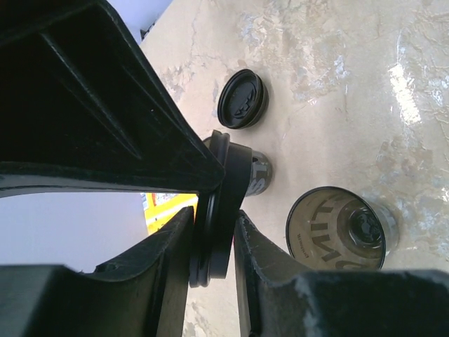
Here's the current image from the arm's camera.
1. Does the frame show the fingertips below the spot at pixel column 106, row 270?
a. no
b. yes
a
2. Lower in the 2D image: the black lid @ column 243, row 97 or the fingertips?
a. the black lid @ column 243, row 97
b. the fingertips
b
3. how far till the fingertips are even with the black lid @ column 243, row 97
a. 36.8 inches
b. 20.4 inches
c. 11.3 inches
c
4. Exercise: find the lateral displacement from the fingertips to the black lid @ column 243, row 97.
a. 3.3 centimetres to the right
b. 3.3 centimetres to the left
a
